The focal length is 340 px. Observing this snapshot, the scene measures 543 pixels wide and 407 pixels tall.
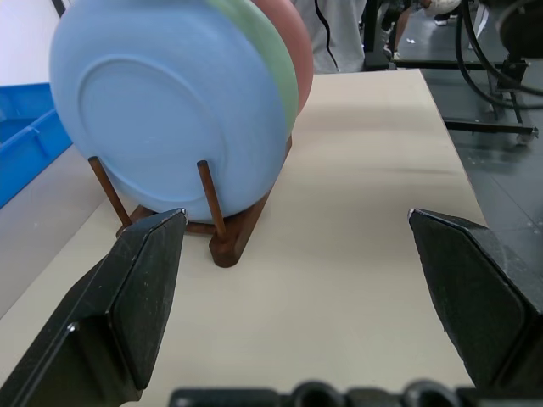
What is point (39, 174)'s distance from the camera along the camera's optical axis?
45.6 centimetres

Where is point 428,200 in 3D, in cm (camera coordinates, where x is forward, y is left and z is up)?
(31.8, -15.1, 0.5)

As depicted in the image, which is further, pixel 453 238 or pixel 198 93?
pixel 198 93

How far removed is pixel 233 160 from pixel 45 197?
0.992 feet

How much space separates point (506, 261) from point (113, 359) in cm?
8.0

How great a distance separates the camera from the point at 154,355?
2.97 inches

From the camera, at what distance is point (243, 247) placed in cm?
29.7

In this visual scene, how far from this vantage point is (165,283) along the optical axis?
8.1cm

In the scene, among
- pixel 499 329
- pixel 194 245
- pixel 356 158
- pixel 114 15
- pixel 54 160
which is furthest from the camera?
pixel 54 160

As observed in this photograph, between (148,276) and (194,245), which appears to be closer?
(148,276)

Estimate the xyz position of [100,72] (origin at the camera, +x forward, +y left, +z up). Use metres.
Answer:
(0.216, 0.110, 0.087)

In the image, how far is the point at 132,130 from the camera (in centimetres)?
24.1

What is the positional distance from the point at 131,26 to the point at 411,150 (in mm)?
316

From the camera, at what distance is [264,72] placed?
8.46 inches

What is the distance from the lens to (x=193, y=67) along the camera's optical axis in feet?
0.657

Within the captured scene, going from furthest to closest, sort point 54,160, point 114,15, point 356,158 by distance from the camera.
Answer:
1. point 54,160
2. point 356,158
3. point 114,15

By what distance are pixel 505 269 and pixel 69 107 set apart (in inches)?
10.90

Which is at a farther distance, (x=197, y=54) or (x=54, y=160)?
(x=54, y=160)

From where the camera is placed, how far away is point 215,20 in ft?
0.640

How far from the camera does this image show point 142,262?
0.069 metres

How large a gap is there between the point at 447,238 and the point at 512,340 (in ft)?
0.087

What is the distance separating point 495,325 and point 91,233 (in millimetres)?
354

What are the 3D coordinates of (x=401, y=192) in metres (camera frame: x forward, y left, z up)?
(0.332, -0.130, 0.012)
